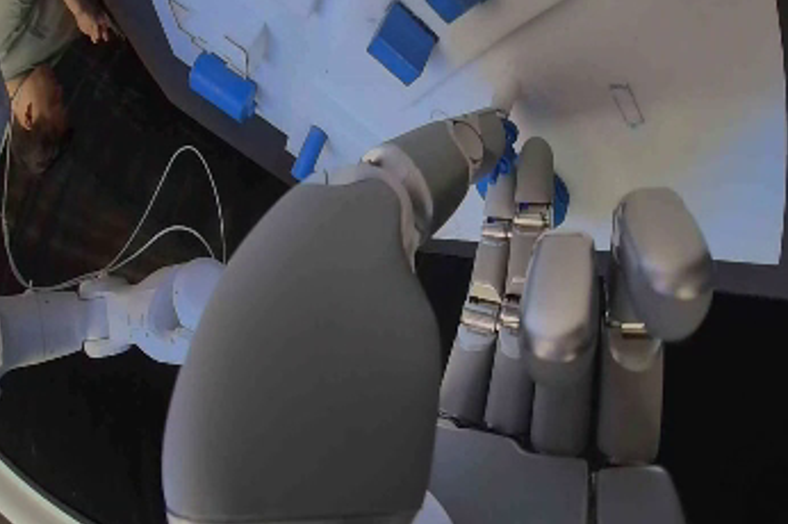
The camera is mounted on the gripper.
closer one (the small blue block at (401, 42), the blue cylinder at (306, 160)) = The small blue block.
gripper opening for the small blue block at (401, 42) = 0.02 meters.
